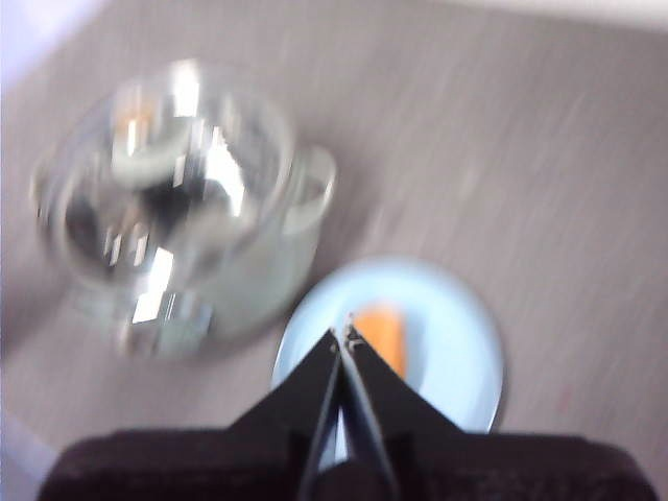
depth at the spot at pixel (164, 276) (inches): 15
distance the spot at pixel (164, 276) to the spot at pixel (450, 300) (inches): 10
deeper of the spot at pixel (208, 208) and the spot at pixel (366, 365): spot at pixel (208, 208)
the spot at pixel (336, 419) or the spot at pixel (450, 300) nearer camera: spot at pixel (336, 419)
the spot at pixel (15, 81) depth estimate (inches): 32
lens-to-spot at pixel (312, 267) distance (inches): 20
